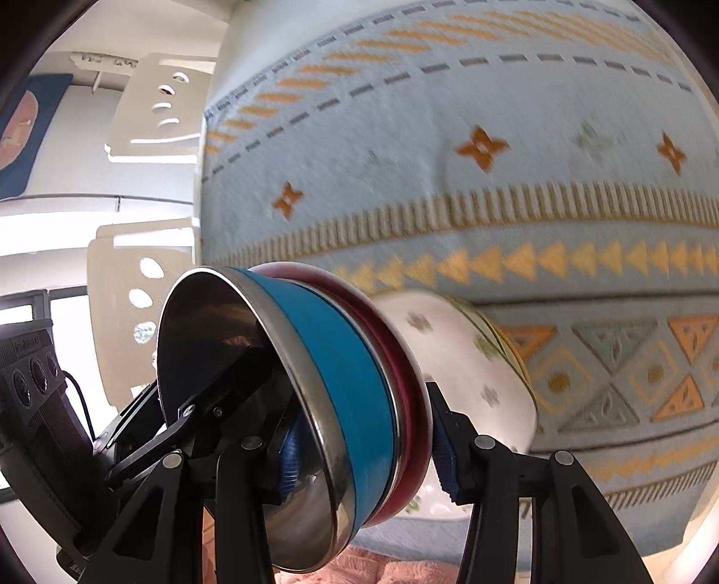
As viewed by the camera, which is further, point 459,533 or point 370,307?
point 459,533

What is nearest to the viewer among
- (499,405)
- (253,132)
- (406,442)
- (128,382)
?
(406,442)

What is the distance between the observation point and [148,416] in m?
0.129

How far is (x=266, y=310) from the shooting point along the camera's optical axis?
72 millimetres

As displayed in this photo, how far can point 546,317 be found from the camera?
16.4 centimetres

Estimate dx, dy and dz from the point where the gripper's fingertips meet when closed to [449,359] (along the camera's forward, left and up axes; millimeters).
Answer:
(38, -54, 10)

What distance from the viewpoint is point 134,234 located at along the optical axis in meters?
0.363

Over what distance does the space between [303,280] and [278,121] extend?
0.266 metres

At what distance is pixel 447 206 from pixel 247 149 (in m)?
0.259

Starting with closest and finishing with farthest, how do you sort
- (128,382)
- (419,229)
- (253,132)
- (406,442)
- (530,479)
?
(530,479) < (406,442) < (419,229) < (253,132) < (128,382)

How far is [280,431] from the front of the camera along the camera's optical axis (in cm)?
8.4

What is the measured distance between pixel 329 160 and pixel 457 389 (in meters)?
0.224

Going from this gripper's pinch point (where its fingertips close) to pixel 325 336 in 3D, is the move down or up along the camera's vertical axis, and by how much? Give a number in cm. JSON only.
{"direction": "up", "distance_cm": 3.1}

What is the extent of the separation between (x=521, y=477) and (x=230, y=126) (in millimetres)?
458

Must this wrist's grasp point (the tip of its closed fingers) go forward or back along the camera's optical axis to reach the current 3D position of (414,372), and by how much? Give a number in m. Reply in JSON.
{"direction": "back", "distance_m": 0.037}

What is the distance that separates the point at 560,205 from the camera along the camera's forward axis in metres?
0.148

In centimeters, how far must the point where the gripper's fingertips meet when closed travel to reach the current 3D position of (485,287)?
11.8

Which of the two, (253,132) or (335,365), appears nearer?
(335,365)

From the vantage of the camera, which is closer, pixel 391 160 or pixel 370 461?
pixel 370 461

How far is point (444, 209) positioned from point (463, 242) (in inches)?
1.13

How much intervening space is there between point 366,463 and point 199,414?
7.2 cm

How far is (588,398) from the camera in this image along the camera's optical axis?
0.150m

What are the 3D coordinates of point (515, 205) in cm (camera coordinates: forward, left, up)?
(16.4, -11.0, 8.0)

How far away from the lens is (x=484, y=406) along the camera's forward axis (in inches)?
6.32

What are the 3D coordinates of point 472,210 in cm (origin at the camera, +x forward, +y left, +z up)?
(18.0, -8.1, 7.7)

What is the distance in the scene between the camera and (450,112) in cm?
17.2

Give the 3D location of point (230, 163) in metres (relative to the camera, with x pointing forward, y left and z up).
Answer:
(0.297, 0.173, 0.203)
